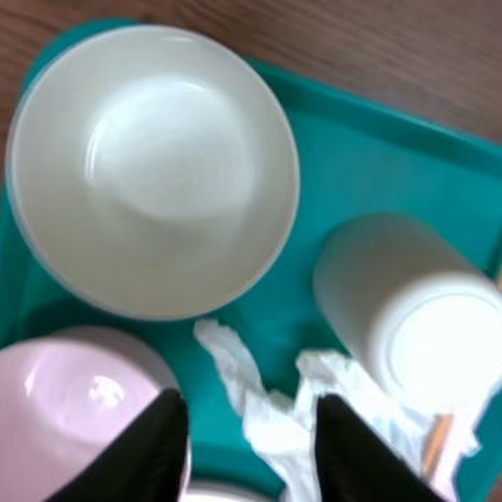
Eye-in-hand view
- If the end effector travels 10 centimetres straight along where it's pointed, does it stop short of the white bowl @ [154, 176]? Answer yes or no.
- Yes.
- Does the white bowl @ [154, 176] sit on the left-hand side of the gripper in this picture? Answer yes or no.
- Yes.
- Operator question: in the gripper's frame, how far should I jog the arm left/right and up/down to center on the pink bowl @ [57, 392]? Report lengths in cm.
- Left: 11.1 centimetres, down: 11.4 centimetres.
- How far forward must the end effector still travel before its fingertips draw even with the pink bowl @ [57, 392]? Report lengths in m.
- 0.126 metres.
